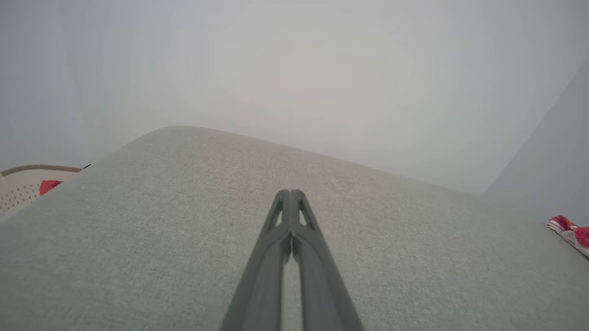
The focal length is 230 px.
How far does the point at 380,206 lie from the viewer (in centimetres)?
33.9

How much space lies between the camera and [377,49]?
56.1 cm

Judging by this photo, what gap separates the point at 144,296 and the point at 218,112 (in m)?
0.574

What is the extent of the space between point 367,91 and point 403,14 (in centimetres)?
19.0

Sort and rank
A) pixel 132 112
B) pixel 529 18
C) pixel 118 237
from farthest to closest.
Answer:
pixel 132 112, pixel 529 18, pixel 118 237

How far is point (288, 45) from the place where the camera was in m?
0.576

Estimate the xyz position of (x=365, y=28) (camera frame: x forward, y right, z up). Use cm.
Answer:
(53.9, 17.4, 31.5)

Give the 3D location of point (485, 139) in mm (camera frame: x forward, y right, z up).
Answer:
(649, 564, 57)

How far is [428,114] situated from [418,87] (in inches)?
3.51

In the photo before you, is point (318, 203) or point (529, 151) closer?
point (318, 203)

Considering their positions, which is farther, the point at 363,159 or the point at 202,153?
the point at 363,159

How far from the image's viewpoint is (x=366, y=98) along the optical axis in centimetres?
62.8

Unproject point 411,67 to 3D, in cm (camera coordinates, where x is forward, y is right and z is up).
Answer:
(57.3, 30.1, 23.5)

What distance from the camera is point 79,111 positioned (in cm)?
73.0

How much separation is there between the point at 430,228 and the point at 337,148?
1.376ft

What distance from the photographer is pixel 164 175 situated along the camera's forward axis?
1.046ft

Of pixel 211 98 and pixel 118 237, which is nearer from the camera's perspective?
pixel 118 237

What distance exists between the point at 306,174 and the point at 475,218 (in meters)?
0.285

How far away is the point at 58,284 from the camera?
17.7 cm

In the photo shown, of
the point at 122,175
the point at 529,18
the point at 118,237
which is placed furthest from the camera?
the point at 529,18

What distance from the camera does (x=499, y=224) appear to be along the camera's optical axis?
0.362m

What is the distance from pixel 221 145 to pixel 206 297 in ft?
0.912

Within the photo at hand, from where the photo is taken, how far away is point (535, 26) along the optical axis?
487 mm
